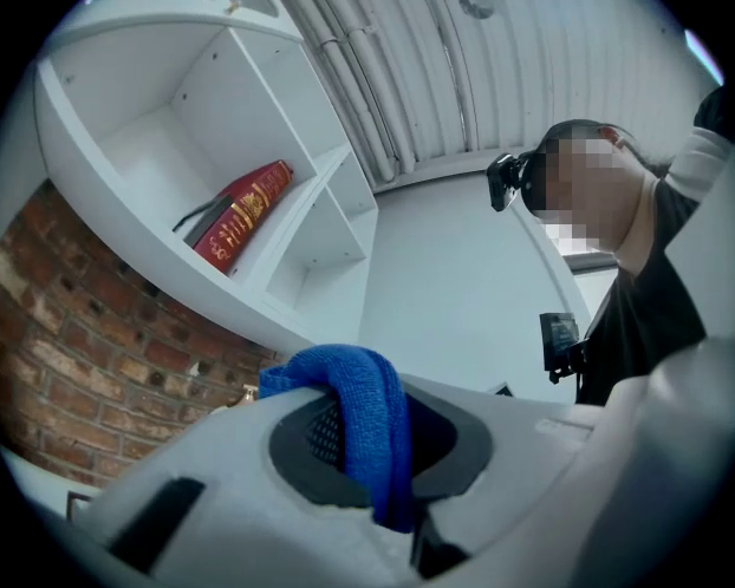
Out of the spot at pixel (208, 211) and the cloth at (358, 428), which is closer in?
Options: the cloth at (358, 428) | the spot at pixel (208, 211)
the cloth at (358, 428)
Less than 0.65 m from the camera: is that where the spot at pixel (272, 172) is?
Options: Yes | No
Yes
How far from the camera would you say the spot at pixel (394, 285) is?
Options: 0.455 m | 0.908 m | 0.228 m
0.908 m
